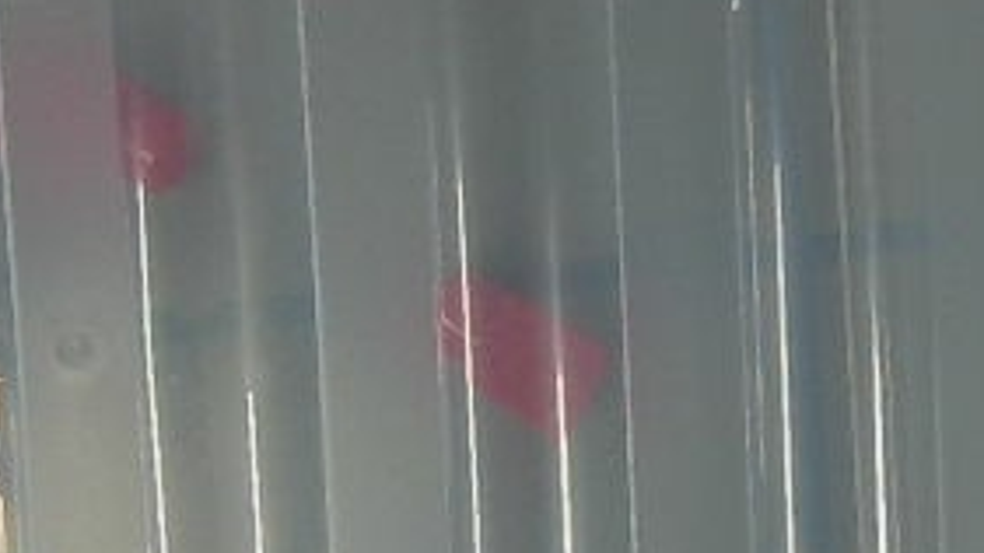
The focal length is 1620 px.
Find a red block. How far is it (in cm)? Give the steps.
Pixel: (530, 362)
Edge pixels: (439, 308), (589, 398)
Apparent size = √((589 − 439)² + (398 − 308)²) = 175 px
True size ≈ 3.4 cm
Distance from the camera = focal length × true size / apparent size = 1620 × 3.4 / 175 = 31.5 cm
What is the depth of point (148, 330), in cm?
31.5
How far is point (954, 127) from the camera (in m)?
0.313
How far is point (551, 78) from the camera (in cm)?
31.1
